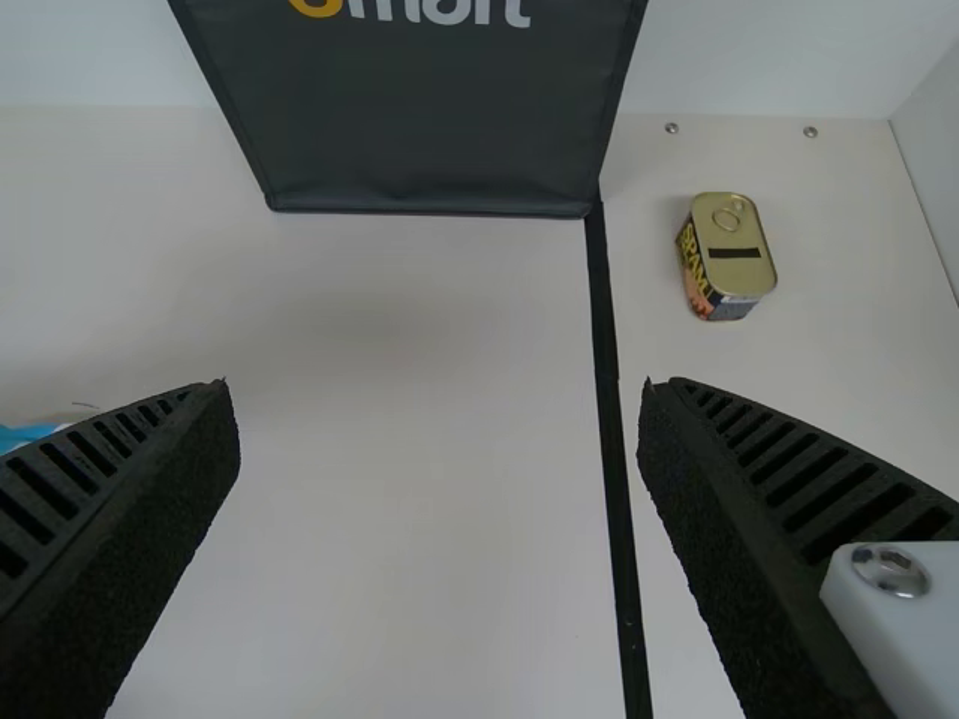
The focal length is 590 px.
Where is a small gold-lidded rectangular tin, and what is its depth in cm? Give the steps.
Pixel: (721, 243)
Edges: (704, 193), (741, 316)
Size in pixels = √((741 − 704)² + (316 − 193)²) = 128 px
Actual size ≈ 10.7 cm
Distance = focal length × actual size ÷ size in pixels = 590 × 10.7 ÷ 128 = 49.3 cm
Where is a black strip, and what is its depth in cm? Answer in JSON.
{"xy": [597, 261], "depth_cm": 51.3}
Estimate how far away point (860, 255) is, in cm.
52.2
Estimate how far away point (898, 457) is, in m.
0.446
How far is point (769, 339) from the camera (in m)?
0.485
